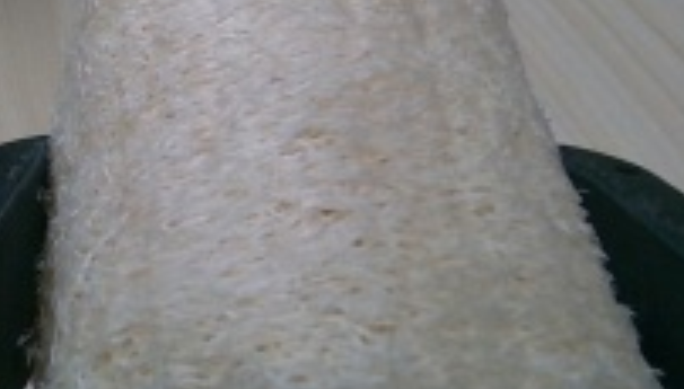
(1) Does the loofah sponge at (319, 201) lie beyond 40 mm of the camera?
Solution: yes
(2) Range to the spot at (187, 93)?
Solution: ~75 mm
(3) Give me the range from the camera to the spot at (303, 55).
Solution: ~77 mm
(4) Guess how far the spot at (441, 197) is from the lens.
Solution: ~72 mm
(5) What is the depth value of the spot at (137, 126)?
Solution: ~75 mm
